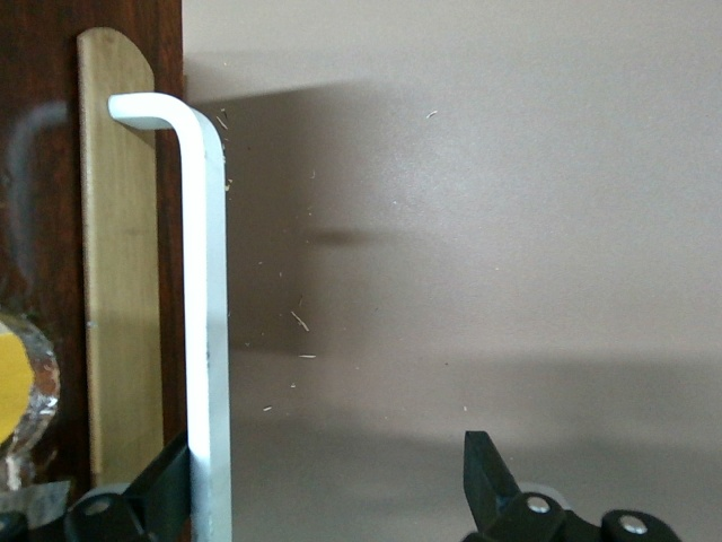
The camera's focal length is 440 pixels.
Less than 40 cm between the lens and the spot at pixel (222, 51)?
yes

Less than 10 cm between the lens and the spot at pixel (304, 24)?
no

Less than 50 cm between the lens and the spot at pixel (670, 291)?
yes

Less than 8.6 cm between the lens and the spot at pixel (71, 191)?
no

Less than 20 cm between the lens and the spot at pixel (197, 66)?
no

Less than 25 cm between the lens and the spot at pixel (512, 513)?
yes

